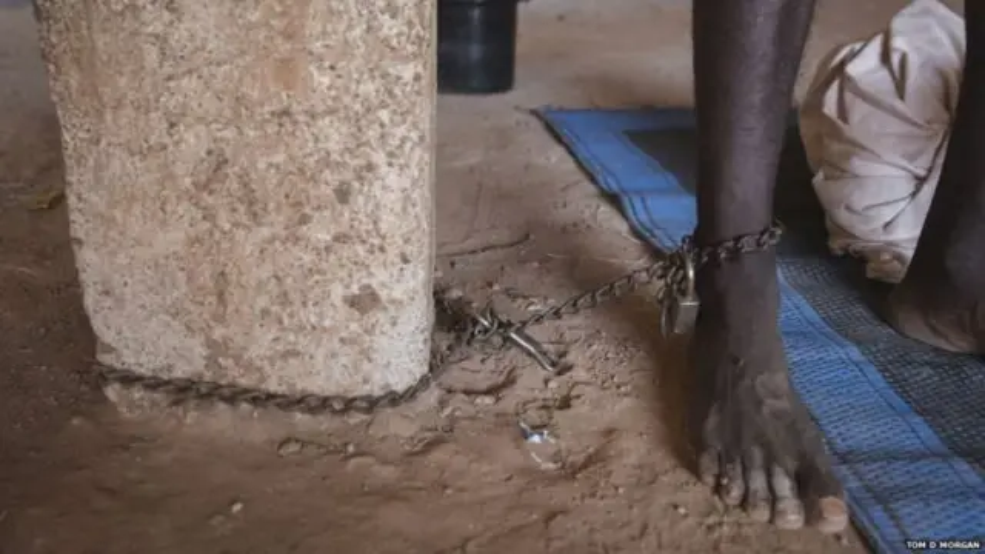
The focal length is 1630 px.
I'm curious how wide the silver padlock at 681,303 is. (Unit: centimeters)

Around 3.0 cm

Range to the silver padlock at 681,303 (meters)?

Around 1.343 m

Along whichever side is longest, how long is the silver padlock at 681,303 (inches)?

Around 2.6 in

